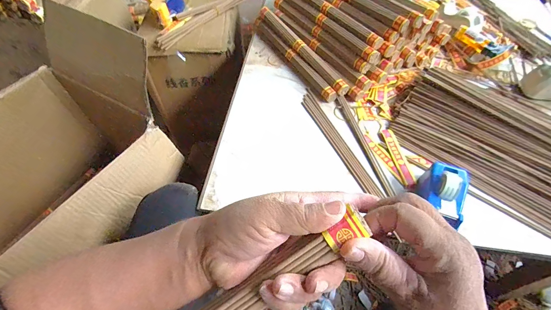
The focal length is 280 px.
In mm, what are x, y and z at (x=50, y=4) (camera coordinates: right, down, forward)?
(-467, -313, 591)

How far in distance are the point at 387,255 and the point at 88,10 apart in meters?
1.022

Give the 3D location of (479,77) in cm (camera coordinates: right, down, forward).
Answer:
(44.8, -17.0, 62.4)

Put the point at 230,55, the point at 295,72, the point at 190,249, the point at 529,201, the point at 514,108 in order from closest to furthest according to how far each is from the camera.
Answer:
the point at 190,249
the point at 529,201
the point at 514,108
the point at 295,72
the point at 230,55

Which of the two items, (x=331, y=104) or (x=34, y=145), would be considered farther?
(x=34, y=145)

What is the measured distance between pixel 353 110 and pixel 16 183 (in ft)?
2.624

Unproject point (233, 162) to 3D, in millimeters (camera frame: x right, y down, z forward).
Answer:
(-75, 13, 510)

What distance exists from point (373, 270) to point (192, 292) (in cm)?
13.3

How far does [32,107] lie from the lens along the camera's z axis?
26.22 inches

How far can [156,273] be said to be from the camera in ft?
0.697

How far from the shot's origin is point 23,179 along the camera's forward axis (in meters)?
0.692

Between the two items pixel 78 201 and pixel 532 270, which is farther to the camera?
pixel 532 270

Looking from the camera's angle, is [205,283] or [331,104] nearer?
[205,283]

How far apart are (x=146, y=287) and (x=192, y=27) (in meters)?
0.735

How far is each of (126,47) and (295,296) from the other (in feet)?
2.666

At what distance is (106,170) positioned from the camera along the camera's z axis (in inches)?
19.93

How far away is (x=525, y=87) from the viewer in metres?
0.590

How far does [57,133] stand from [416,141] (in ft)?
2.764

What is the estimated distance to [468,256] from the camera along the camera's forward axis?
0.167m

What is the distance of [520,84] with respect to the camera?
0.597m

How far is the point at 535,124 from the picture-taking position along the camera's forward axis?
1.626 feet

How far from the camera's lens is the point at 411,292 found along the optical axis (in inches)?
6.91

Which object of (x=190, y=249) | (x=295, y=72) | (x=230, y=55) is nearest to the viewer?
(x=190, y=249)
